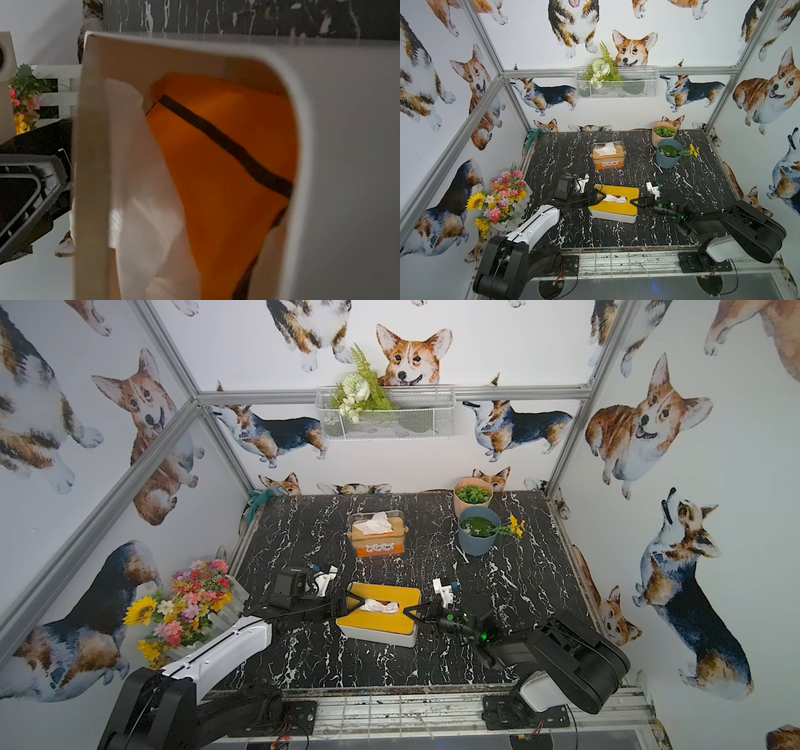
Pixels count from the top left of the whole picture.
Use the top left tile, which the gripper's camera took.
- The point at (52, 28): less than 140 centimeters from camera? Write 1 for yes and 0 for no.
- 1
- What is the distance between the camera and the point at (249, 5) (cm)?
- 24.9 centimeters
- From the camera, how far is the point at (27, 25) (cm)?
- 63.5 centimeters
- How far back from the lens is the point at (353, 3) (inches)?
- 7.2 inches
